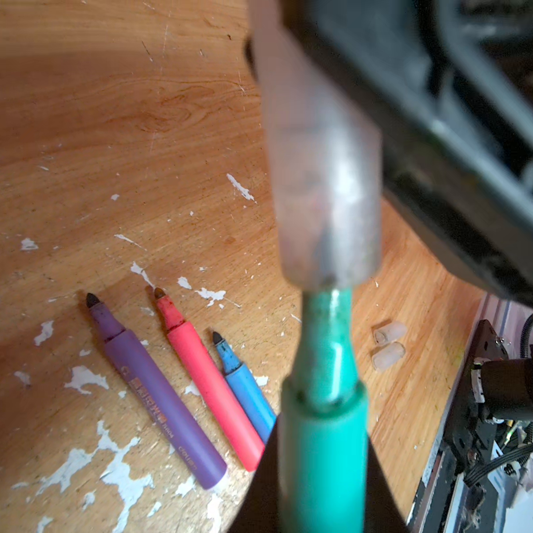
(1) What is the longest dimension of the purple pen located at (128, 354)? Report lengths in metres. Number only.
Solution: 0.118
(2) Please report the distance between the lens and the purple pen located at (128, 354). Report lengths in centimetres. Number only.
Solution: 15.9
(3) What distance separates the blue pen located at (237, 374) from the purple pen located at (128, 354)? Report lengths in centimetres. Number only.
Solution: 6.4
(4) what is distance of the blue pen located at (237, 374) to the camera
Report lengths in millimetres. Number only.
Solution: 191
